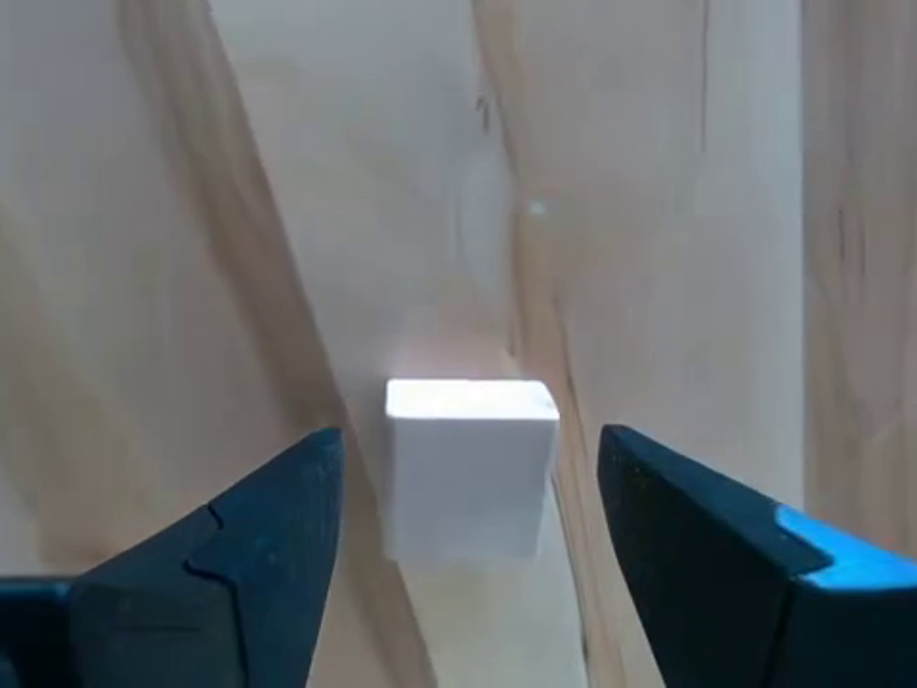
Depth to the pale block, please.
11.0 cm
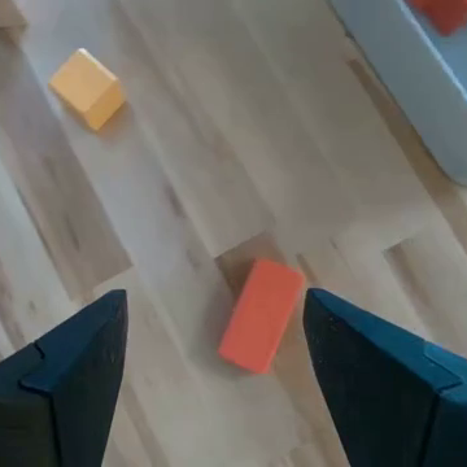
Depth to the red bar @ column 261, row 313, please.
23.6 cm
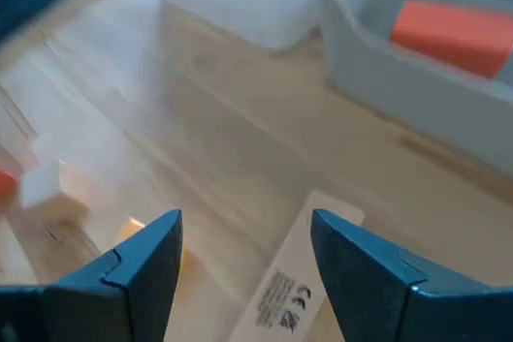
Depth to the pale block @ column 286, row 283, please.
17.5 cm
